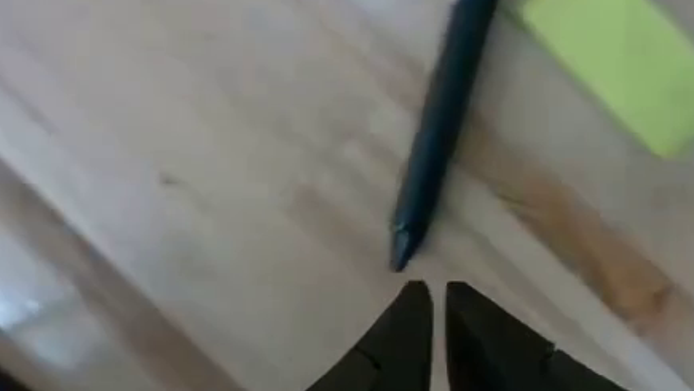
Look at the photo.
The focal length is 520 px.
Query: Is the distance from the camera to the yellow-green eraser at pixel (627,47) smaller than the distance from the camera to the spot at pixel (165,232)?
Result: yes
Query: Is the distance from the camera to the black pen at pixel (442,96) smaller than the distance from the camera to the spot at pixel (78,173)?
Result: yes
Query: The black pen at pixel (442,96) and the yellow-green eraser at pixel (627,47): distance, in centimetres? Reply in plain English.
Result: Measured point to point, the black pen at pixel (442,96) and the yellow-green eraser at pixel (627,47) are 4.4 centimetres apart.
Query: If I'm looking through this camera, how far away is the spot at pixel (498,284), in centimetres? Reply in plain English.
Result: The estimated depth of the spot at pixel (498,284) from the camera is 12.9 centimetres.
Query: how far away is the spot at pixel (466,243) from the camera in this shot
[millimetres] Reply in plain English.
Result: From the lens, the spot at pixel (466,243) is about 130 millimetres away.
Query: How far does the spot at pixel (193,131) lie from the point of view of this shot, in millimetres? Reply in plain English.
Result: The camera sees the spot at pixel (193,131) at a depth of 143 millimetres.
